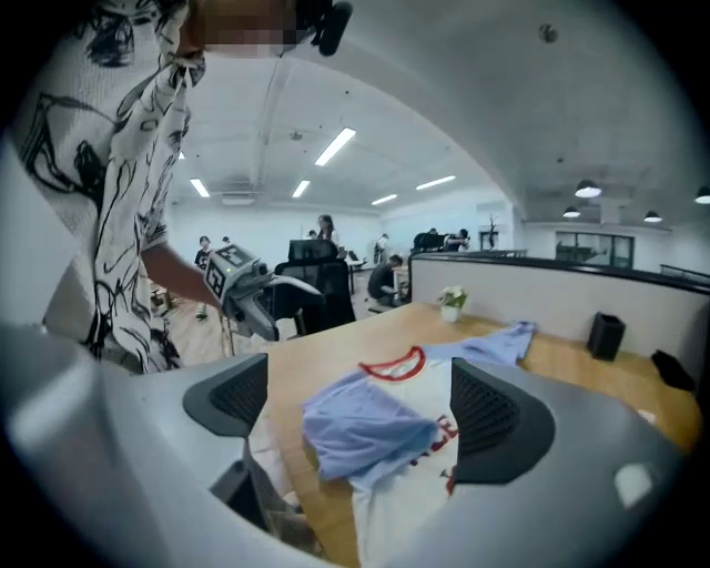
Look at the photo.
[request] Is the shirt at pixel 382,427 located more distant from the camera compared to the spot at pixel 312,372?
[reply] Nope
[request] Is the spot at pixel 237,198 located more distant from the camera compared to the spot at pixel 364,127?
[reply] Yep
[request] Is the spot at pixel 430,348 located more distant from the camera compared to the spot at pixel 246,231?
[reply] Nope
